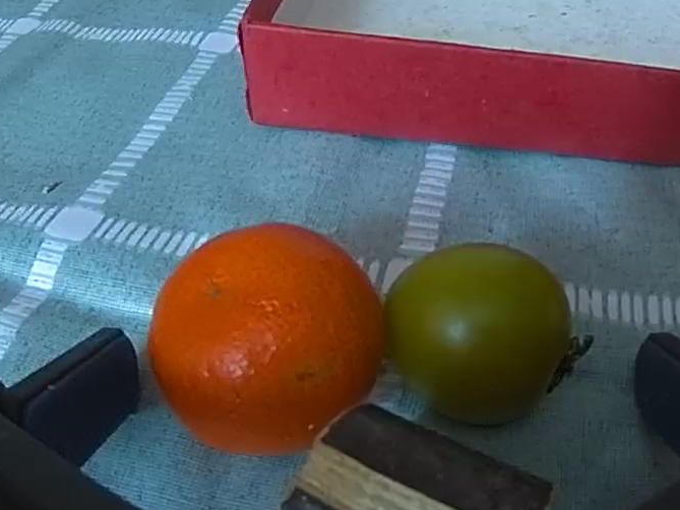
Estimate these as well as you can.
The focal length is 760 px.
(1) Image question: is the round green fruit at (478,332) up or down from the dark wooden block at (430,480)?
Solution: up
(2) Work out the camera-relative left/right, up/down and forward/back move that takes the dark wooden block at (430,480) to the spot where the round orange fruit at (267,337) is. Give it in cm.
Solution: 2.6 cm left, then 1.6 cm up, then 2.0 cm forward
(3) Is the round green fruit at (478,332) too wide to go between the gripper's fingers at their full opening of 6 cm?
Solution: nope
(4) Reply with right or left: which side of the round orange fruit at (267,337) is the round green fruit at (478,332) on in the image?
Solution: right
